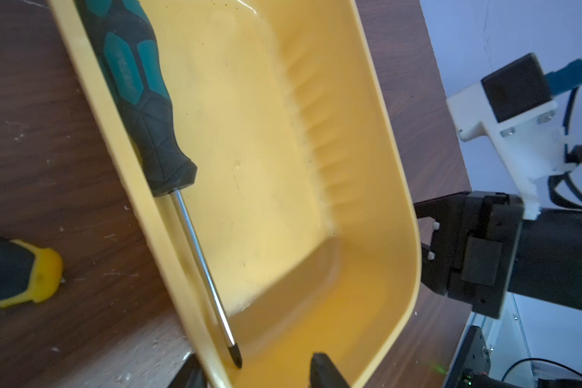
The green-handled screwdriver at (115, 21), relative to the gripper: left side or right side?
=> Left.
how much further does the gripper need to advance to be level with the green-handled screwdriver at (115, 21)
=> Approximately 0.069 m.
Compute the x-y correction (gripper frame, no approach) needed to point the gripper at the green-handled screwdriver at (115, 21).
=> Left: 0.060 m / up: 0.107 m.
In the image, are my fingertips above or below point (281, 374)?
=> Above.
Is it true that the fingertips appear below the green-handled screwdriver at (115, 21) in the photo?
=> Yes.
